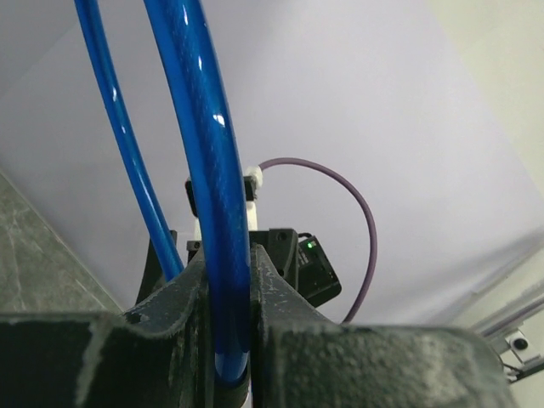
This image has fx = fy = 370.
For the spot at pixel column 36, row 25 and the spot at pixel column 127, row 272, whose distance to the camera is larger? The spot at pixel column 127, row 272.
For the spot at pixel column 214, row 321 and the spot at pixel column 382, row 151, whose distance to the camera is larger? The spot at pixel column 382, row 151.
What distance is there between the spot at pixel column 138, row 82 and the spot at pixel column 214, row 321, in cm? 73.8 cm.
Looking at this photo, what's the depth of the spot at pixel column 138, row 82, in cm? 73.6 cm.
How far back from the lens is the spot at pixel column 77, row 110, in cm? 74.6 cm.
